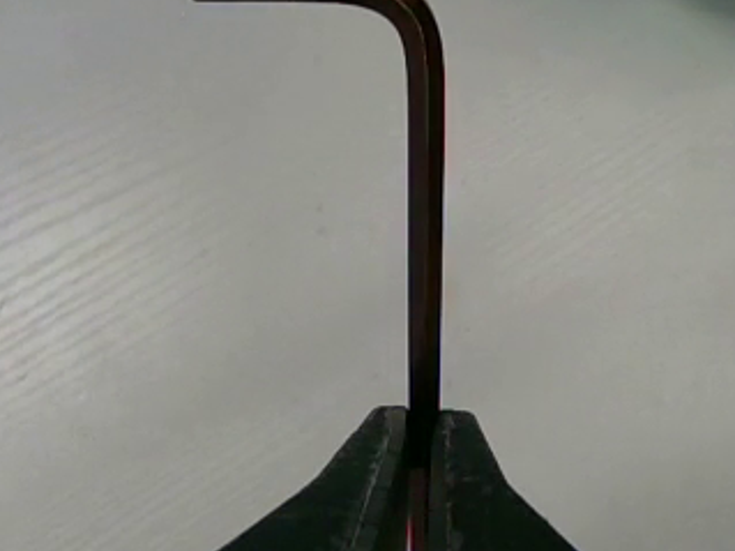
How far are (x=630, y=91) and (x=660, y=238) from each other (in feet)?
0.19

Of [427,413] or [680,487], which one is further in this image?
[680,487]

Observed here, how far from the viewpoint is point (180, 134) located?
31.1 cm

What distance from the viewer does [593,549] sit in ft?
0.99

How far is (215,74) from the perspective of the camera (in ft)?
1.04

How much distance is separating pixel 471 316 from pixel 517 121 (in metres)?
0.07

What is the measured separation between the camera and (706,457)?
311 millimetres

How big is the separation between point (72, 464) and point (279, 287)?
86 mm

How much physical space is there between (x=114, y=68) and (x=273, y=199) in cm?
6.8

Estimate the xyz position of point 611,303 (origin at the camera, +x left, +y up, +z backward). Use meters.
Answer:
(-0.088, -0.010, -0.318)

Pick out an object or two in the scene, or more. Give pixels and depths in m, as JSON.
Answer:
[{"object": "held hex key", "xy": [422, 176], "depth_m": 0.122}, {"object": "counter", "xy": [1, 270], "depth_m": 0.296}]

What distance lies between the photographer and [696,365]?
1.040 ft

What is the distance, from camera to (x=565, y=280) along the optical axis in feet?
1.04

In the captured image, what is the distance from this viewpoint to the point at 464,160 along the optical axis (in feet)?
1.05

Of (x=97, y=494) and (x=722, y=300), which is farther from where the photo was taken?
(x=722, y=300)

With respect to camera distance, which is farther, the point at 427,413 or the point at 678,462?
the point at 678,462

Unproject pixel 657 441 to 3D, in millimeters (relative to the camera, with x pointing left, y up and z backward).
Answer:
(-103, -59, -310)

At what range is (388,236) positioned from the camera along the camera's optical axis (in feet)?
1.02
